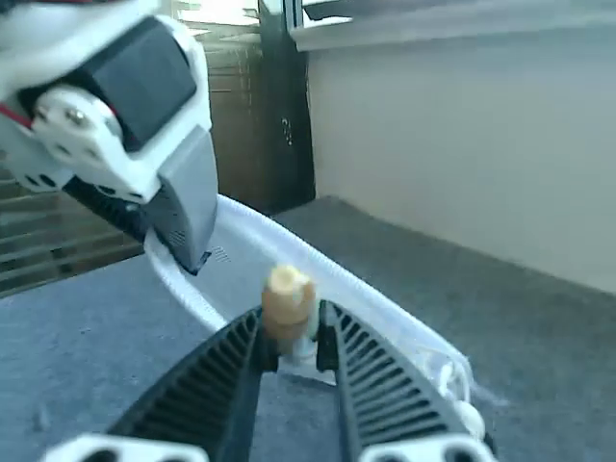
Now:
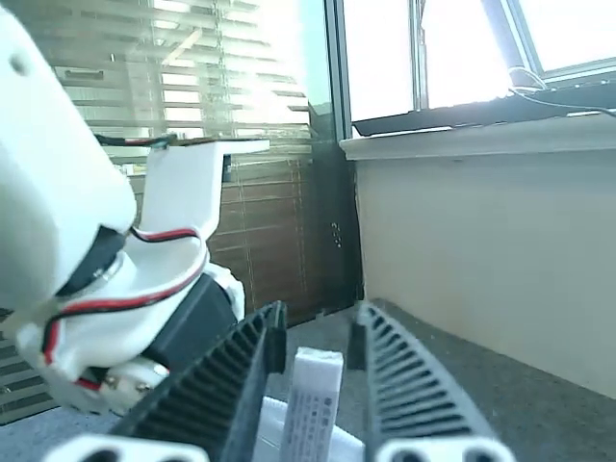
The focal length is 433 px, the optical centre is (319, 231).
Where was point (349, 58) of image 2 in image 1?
out of view
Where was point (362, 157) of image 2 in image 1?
[313, 47]
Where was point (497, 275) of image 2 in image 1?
[438, 164]
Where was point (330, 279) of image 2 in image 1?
[282, 178]
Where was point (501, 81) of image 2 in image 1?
out of view
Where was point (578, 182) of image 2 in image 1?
[518, 64]
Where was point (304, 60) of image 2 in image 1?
out of view
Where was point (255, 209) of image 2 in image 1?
hidden
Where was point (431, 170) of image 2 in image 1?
[382, 59]
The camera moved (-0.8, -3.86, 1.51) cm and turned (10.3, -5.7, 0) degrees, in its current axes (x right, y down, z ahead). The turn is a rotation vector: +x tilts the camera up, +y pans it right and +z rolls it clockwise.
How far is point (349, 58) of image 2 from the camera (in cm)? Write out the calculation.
Match in image 1: out of view, so can't triangulate
Estimated depth ~ 69.0 cm
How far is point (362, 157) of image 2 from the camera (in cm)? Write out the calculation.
Match in image 1: (313, 47)
Lens distortion: small
Corrected for the turn = (313, 47) rotated by (-10.3, 5.7, 0) degrees = (355, 133)
Disparity in y = 133 - 157 = -24 px
Pixels from centre = 133 - 231 = -98 px
Depth = (focal length * move down - pixels from centre * move ahead) / disparity = (433 * (-3.86) - (-98) * 1.51) / (-24) = (-1671.38 - (-147.98)) / (-24) = -1523.4 / (-24) = 63.5 cm
